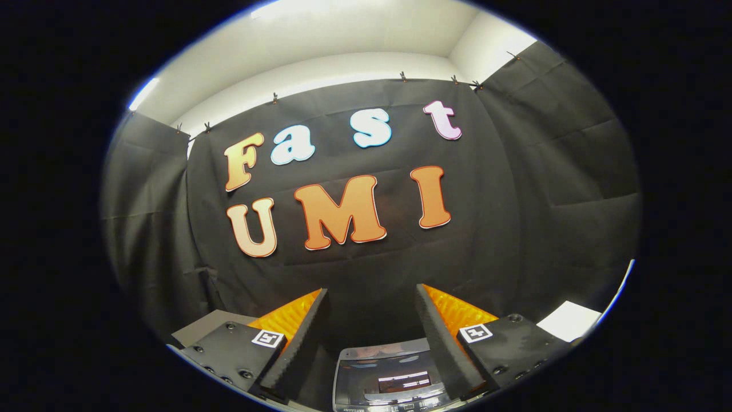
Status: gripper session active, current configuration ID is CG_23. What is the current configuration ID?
The current configuration ID is CG_23.
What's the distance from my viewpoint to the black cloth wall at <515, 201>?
Close to 88.4 centimeters.
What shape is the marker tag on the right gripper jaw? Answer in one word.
Square
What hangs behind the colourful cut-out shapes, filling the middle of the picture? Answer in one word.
Cloth
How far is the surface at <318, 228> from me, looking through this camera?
Approximately 80.1 centimeters.
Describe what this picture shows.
A fisheye view shows a gripper with two black and orange fingers in front of a black cloth backdrop with colourful letters spelling "Fast UMI".
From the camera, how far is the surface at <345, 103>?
Depth: 85.4 centimeters.
